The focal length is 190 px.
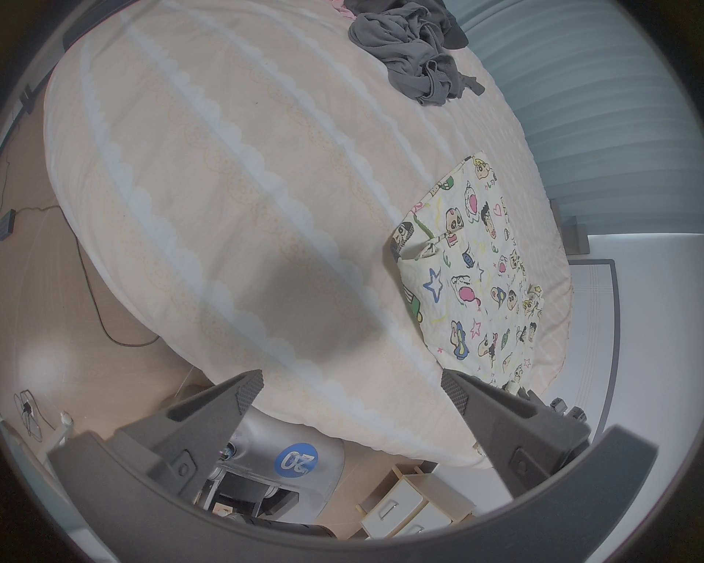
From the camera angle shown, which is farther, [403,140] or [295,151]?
[403,140]

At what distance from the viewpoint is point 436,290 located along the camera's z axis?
0.462 feet

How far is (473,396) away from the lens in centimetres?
6.4

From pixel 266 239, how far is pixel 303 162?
6.8 centimetres

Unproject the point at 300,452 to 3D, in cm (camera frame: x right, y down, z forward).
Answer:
(-10.6, 35.0, 30.0)

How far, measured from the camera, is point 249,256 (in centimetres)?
11.4

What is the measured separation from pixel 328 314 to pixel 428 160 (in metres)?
0.214

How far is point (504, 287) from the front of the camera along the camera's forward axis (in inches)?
11.56

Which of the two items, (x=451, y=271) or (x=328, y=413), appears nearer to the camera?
(x=328, y=413)

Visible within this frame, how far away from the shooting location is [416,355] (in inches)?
7.33

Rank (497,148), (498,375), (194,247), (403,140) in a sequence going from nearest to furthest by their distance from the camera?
(194,247) < (403,140) < (498,375) < (497,148)

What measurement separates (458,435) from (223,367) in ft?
1.252

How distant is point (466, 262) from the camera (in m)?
0.203

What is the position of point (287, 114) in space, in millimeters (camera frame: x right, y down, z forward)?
(-53, -139, 121)

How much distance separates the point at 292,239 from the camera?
0.128 meters

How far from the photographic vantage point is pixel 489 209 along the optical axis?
0.271 meters

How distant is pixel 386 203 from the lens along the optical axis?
16.9cm

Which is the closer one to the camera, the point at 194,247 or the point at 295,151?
the point at 194,247

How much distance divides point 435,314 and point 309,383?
11.6cm

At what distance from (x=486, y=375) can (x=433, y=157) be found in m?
0.322

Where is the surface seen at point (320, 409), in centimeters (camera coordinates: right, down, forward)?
(-2.7, 11.1, 14.5)

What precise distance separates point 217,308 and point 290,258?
59mm

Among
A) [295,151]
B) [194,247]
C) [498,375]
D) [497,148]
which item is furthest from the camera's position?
[497,148]
